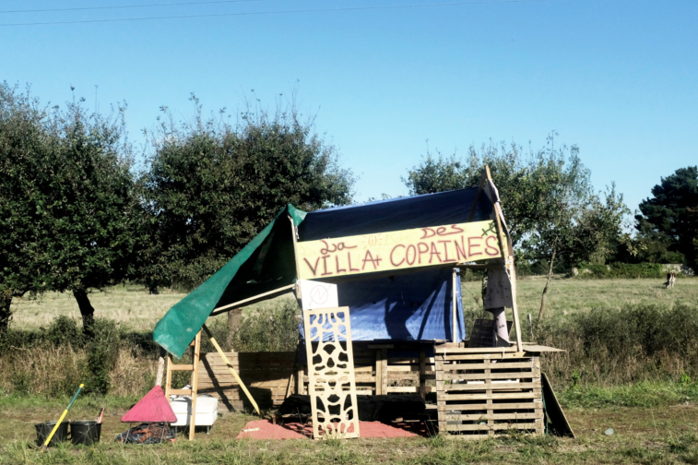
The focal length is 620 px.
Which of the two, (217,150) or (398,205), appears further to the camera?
(217,150)

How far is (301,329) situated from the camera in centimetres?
1000

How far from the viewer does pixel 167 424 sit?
765 centimetres

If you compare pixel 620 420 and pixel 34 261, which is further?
pixel 34 261

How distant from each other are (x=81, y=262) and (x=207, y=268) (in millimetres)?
2300

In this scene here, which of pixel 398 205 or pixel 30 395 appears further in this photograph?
pixel 30 395

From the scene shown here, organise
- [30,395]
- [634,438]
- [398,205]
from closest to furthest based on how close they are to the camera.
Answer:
[634,438], [398,205], [30,395]

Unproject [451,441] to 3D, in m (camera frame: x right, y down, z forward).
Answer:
(1.21, 2.47, 7.33)

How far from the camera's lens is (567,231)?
14390 mm

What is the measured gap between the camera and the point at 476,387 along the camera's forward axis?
25.0 feet

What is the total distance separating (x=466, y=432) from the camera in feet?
25.0

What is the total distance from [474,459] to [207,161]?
8344 mm

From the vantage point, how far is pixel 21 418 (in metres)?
9.41

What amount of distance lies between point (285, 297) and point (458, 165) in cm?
1372

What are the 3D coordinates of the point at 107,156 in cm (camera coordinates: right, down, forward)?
(-481, -152, 1247)

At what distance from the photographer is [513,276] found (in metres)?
7.77

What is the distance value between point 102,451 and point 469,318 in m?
9.07

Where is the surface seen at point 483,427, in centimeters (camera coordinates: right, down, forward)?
(163, 236, 748)

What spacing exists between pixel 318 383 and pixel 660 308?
939 cm

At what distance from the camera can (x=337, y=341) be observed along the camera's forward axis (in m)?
7.73

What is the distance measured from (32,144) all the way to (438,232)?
8131 mm

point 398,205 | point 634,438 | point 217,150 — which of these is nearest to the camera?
point 634,438

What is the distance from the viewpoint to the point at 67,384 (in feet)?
36.2
